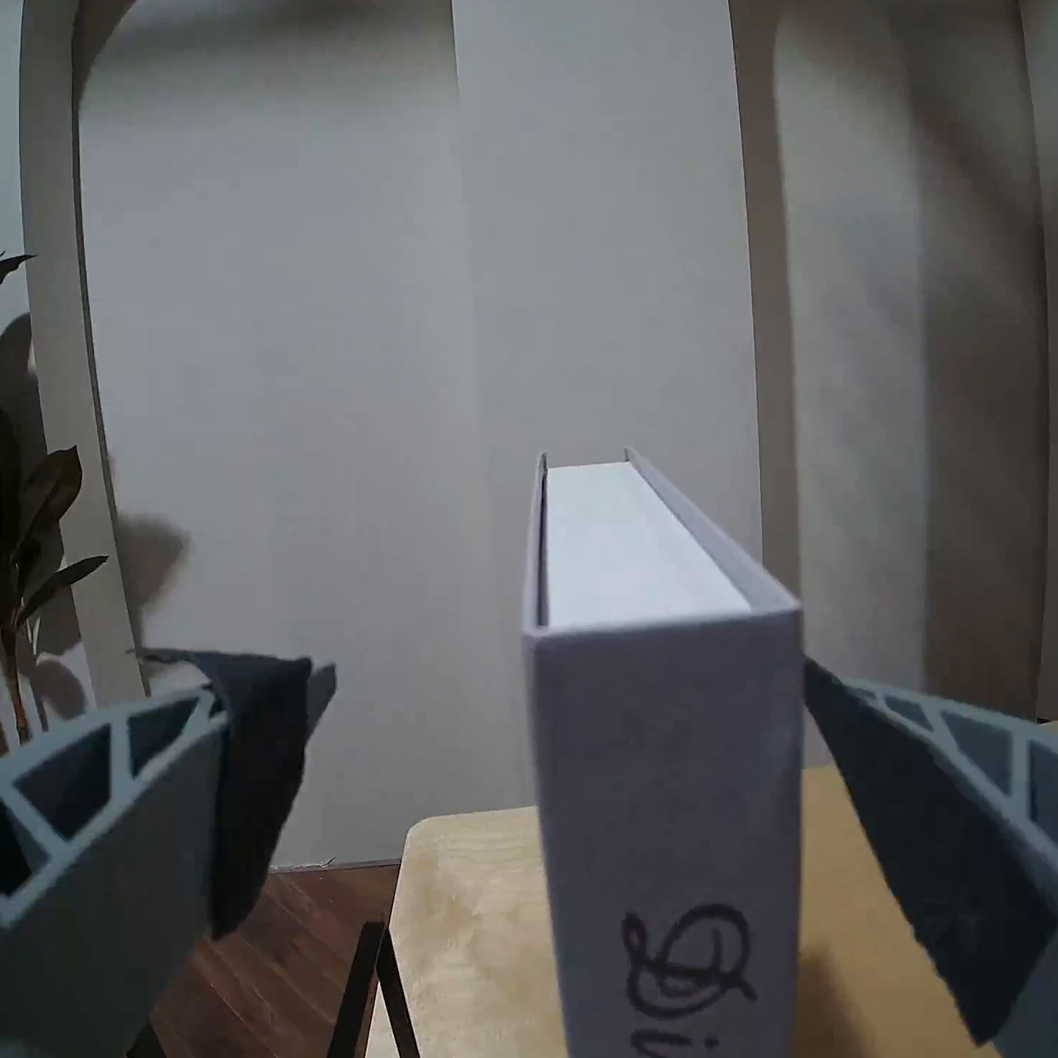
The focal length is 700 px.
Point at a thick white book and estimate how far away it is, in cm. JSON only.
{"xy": [663, 641], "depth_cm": 7.3}
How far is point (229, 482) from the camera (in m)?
1.398
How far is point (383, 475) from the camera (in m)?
1.422
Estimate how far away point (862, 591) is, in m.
1.560
